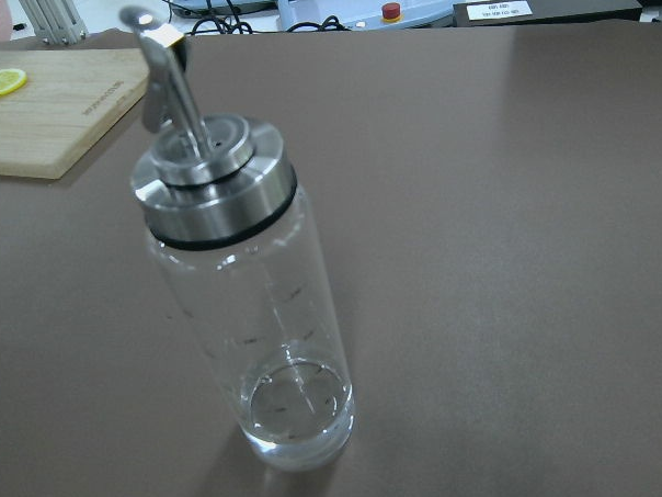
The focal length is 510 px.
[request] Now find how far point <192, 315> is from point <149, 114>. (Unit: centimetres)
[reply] Somewhere around 6.8 centimetres.
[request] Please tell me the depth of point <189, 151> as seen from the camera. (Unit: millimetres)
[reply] I'd say 153 millimetres.
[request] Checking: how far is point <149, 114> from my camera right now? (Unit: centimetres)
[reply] Approximately 15.2 centimetres.
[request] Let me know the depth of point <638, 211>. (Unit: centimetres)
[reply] Its depth is about 34.1 centimetres.
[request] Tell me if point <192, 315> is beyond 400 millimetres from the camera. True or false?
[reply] false
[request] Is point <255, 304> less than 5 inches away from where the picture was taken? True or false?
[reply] false
